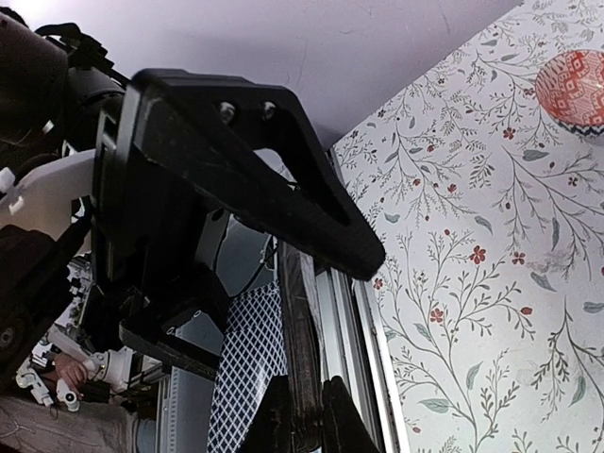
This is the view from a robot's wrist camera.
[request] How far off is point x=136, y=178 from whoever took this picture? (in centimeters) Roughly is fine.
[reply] It's 10 centimeters away.
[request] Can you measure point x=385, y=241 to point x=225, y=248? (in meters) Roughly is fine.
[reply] Approximately 0.43 meters.
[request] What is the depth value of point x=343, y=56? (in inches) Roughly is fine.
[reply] It's roughly 21 inches from the lens.
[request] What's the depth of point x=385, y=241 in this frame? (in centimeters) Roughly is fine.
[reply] It's 41 centimeters away.
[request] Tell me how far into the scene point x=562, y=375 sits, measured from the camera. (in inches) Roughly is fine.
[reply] It's about 7 inches away.
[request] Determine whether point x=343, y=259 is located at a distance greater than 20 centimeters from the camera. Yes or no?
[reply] no
